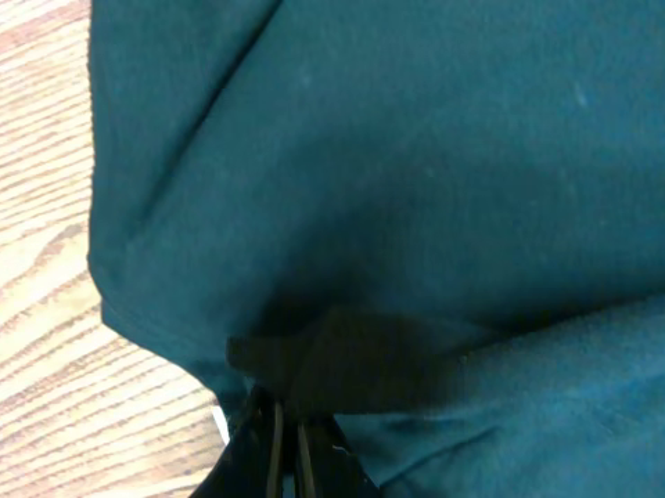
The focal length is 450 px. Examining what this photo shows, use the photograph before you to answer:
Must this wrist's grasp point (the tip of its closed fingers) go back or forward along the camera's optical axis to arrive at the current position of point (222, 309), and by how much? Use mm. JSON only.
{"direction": "forward", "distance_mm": 89}

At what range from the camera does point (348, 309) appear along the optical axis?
0.18 meters

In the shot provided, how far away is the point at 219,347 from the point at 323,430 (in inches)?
4.79

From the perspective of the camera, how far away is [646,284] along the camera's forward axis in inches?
6.91

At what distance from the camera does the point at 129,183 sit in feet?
0.58

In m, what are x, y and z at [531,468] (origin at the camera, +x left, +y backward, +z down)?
(-0.075, -0.177, 0.083)

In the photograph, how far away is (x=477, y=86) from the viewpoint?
0.17 meters

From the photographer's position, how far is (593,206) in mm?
175

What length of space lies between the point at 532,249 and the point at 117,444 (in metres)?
0.19

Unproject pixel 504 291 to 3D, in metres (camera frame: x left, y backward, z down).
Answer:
(-0.065, -0.177, 0.016)

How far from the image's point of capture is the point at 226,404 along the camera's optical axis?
0.18 meters

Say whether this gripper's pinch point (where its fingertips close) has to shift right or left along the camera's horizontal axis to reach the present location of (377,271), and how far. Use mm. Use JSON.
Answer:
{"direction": "right", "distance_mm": 27}

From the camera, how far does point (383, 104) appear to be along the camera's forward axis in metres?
0.18

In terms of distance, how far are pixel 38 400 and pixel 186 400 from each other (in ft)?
0.23

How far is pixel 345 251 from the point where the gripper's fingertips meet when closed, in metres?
0.09

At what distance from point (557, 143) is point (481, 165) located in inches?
1.11

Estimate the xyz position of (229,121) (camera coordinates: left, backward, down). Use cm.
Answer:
(4.2, -17.8, -5.1)

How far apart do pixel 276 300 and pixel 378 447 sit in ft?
0.23

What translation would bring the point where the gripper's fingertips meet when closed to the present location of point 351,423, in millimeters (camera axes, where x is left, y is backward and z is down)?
(-17, -86, 36)

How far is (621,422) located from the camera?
0.17m

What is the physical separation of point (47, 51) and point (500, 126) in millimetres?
193

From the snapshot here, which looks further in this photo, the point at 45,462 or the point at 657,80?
the point at 45,462

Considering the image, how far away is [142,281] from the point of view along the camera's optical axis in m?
0.18
